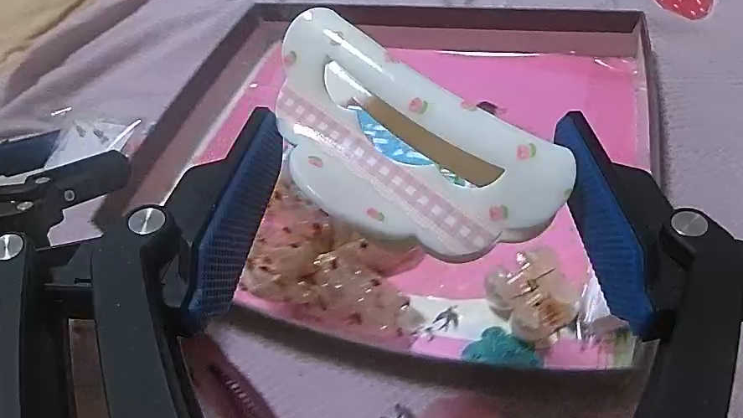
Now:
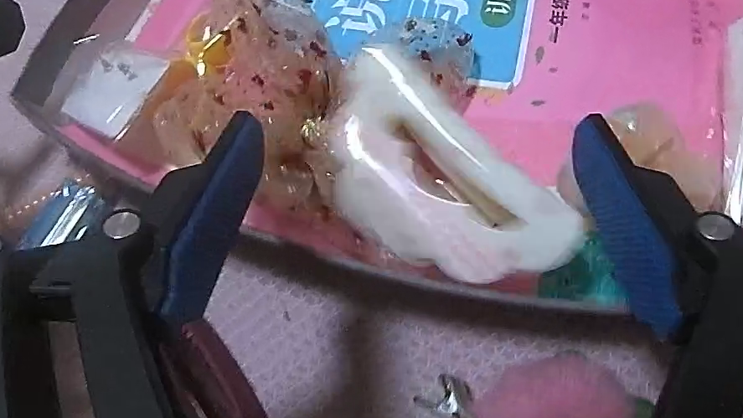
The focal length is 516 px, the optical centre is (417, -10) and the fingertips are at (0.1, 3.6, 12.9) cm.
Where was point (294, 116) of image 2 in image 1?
[311, 251]
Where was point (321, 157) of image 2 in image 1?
[326, 276]
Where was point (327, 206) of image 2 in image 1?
[327, 303]
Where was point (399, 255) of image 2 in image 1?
[374, 332]
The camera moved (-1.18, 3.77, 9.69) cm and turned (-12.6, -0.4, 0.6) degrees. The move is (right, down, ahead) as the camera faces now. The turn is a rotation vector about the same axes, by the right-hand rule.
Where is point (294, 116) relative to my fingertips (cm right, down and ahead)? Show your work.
Match in image 1: (311, 251)
Lens distortion: too large to triangulate
Estimated depth ≈ 14.9 cm
Right of the camera ≈ -3.7 cm
Down from the camera ≈ 3.8 cm
From the fingertips = (right, down, depth) - fingertips = (-3.7, 3.8, 14.9) - (0.1, 3.6, 12.9) = (-3.8, 0.2, 2.0) cm
Between the fingers? no
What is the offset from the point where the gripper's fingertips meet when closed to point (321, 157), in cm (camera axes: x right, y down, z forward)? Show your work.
Match in image 1: (326, 276)
Lens distortion: too large to triangulate
Estimated depth ≈ 14.1 cm
Right of the camera ≈ -2.8 cm
Down from the camera ≈ 4.8 cm
From the fingertips = (right, down, depth) - fingertips = (-2.8, 4.8, 14.1) - (0.1, 3.6, 12.9) = (-2.9, 1.2, 1.2) cm
Between the fingers? maybe
